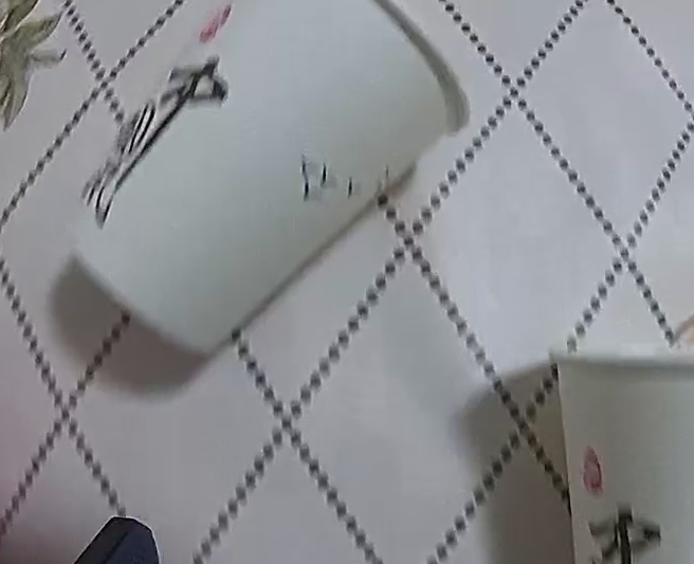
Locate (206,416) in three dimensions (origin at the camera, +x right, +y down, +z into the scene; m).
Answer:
(-0.042, 0.039, 0.186)

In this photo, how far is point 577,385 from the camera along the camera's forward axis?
14.7cm

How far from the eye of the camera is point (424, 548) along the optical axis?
0.18 metres

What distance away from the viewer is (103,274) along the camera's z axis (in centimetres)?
14.1

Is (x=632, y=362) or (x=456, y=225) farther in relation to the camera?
(x=456, y=225)

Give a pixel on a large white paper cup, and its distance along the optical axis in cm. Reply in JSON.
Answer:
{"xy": [267, 148], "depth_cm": 14.0}

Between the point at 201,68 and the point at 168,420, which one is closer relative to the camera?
the point at 201,68

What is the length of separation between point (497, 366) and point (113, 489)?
4.80 inches

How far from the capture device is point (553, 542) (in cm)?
17.8

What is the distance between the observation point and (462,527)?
17.9cm

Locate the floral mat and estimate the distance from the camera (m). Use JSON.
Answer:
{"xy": [394, 423], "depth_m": 0.186}

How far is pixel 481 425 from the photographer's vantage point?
18.5 centimetres

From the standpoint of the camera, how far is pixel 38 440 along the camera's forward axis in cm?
18.4

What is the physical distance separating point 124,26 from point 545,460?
0.20 meters

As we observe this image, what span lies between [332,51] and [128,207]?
2.21 inches

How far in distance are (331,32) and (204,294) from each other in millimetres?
66

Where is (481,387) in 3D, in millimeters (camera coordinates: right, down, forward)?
(40, 31, 188)

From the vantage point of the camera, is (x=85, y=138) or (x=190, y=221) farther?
(x=85, y=138)

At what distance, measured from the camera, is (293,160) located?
142mm
